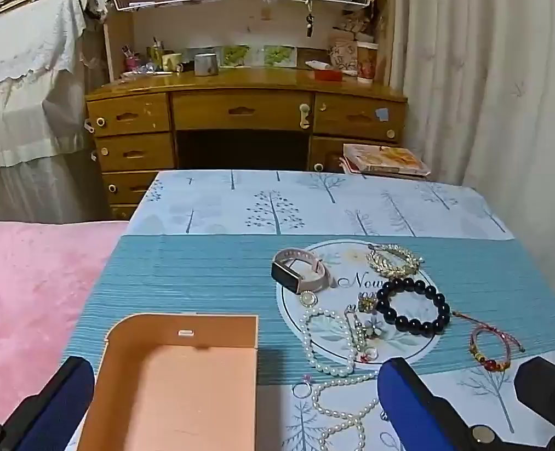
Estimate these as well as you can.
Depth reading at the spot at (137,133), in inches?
It's 45.8 inches away.
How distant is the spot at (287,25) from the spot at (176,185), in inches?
It comes to 49.1 inches.
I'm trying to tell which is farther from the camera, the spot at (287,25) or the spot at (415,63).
The spot at (287,25), by depth.
